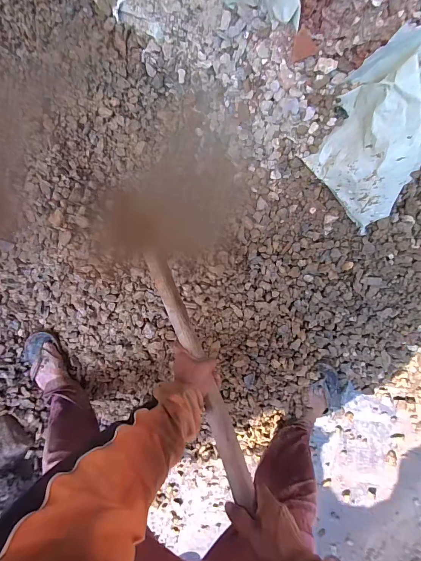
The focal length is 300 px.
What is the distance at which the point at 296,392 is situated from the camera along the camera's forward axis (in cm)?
97.7

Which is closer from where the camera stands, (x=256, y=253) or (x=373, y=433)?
(x=256, y=253)

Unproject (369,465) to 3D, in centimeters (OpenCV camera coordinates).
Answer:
(58.6, 67.9, 109.7)

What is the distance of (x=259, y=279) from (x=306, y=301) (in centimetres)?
18.3

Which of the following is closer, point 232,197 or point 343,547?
point 232,197

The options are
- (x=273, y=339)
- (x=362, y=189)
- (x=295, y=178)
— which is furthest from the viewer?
(x=273, y=339)

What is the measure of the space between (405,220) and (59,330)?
1019 millimetres

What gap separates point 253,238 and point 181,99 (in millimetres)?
426

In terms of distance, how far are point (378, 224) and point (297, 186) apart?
0.225 meters

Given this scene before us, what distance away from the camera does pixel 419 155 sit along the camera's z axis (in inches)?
24.44

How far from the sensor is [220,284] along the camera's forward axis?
82.7cm

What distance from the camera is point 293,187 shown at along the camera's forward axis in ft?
2.559

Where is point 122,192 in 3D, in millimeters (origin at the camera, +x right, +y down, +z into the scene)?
(-263, -264, 893)

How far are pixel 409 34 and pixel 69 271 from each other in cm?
91.8

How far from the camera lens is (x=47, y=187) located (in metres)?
0.796

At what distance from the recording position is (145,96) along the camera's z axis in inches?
32.11

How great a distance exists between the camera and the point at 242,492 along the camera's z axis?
0.445 metres

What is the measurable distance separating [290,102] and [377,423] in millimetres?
1099

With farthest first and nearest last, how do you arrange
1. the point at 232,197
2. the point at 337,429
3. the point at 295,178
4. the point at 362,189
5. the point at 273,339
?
the point at 337,429 → the point at 273,339 → the point at 232,197 → the point at 295,178 → the point at 362,189

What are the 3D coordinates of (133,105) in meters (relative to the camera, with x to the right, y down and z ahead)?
(-0.215, -0.485, 0.826)

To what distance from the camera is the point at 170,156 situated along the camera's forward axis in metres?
0.866

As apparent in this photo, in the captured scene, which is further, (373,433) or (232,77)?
(373,433)

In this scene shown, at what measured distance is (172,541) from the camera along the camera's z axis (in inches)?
42.63
